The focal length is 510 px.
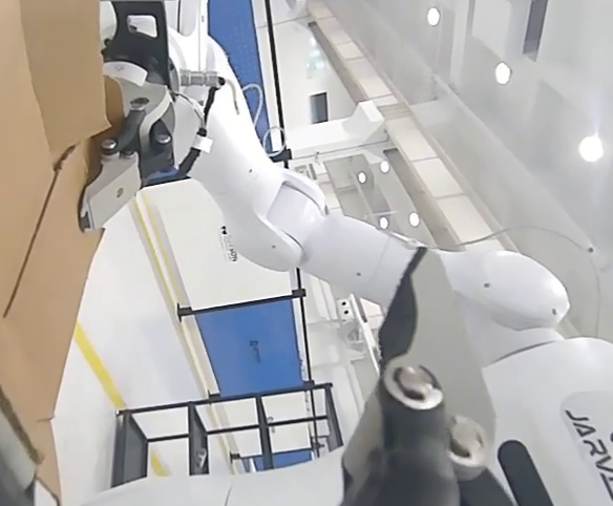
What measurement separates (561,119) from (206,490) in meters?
5.039

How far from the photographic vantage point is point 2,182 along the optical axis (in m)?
0.136

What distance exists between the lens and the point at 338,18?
6949 mm

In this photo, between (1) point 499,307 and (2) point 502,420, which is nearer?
(2) point 502,420

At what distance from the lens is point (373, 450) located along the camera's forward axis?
0.269 ft

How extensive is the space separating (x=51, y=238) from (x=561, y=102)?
525.8cm

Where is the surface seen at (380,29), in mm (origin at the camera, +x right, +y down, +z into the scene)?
(955, -2893, 6778)

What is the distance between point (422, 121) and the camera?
6.389m

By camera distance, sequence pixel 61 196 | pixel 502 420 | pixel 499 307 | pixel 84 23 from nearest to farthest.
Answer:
1. pixel 84 23
2. pixel 61 196
3. pixel 502 420
4. pixel 499 307

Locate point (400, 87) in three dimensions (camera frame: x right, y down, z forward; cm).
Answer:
(116.1, -207.5, 664.5)

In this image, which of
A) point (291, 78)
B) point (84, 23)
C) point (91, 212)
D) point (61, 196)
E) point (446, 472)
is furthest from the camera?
point (291, 78)

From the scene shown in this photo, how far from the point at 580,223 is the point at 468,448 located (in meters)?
5.276

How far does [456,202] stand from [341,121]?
171.9 centimetres

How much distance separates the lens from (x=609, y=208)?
4542mm

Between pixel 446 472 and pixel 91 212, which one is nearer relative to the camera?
pixel 446 472

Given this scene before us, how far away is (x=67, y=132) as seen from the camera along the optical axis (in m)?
0.187

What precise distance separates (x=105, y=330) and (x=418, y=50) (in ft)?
17.500

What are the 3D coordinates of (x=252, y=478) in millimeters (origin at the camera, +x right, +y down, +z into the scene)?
(-56, 239, 536)

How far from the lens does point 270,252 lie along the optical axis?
599 mm

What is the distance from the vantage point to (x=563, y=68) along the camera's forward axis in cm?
464.9

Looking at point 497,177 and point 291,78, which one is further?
point 291,78

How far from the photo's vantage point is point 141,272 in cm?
336.5

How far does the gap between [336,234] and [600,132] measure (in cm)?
453.5
